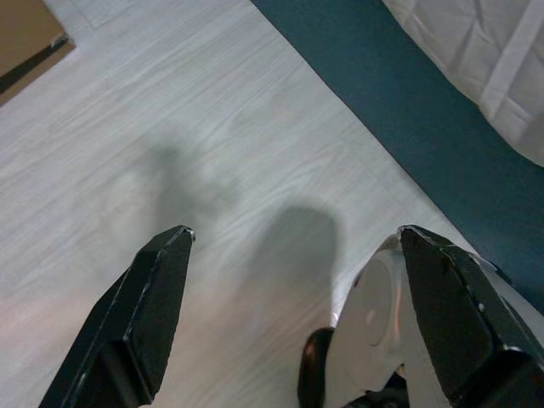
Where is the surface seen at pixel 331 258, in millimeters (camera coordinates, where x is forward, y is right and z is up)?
(553, 91, -91)

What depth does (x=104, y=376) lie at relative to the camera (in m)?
0.064

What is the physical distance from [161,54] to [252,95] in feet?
0.600

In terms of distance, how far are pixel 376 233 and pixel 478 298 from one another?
50.5 cm

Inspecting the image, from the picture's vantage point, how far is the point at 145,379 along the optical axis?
74 millimetres

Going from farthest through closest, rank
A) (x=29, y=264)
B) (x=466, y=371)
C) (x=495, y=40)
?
(x=29, y=264)
(x=495, y=40)
(x=466, y=371)

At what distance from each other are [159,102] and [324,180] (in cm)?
31.8

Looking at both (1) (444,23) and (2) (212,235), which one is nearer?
(1) (444,23)

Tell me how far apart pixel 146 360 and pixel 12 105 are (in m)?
0.684

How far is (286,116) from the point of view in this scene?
609mm

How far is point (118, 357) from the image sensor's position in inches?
2.62

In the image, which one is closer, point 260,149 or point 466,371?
point 466,371

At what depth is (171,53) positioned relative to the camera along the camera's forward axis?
626mm

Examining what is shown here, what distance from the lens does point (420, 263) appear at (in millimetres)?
97

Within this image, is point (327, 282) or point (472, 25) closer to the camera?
point (472, 25)

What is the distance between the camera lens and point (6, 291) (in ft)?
1.690

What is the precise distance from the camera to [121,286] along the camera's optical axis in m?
0.075

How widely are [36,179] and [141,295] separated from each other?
0.605 m

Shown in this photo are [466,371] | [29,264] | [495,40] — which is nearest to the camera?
[466,371]

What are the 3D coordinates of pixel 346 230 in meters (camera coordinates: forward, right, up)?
(0.563, 0.116, -0.046)

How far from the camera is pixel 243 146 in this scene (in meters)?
0.589

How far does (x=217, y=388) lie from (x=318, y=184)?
350 millimetres

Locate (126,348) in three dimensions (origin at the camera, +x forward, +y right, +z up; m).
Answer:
(0.066, -0.029, -0.028)
